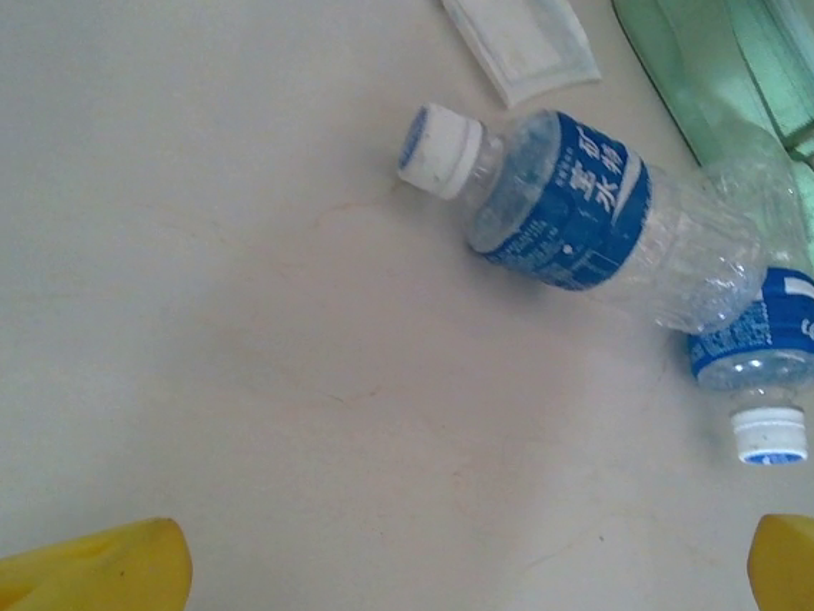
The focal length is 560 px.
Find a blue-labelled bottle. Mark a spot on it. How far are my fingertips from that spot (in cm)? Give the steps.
Where the fingertips would meet: pixel (468, 546), depth ≈ 9.4 cm
Blue-labelled bottle: pixel (564, 205), depth ≈ 20.1 cm
Forward = object depth - fingertip depth = 20.1 - 9.4 = 10.7 cm
Right of the fingertips ≈ 3.6 cm
Down from the fingertips ≈ -8.2 cm
Distance = √(forward² + right² + down²) = √(10.7² + 3.6² + (-8.2)²) = 14.0 cm
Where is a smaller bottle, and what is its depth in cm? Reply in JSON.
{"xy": [770, 355], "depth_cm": 25.8}
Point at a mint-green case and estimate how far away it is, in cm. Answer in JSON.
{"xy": [777, 62], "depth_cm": 32.4}
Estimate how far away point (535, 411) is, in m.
0.234
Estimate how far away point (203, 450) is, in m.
0.161
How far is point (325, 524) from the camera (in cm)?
17.3
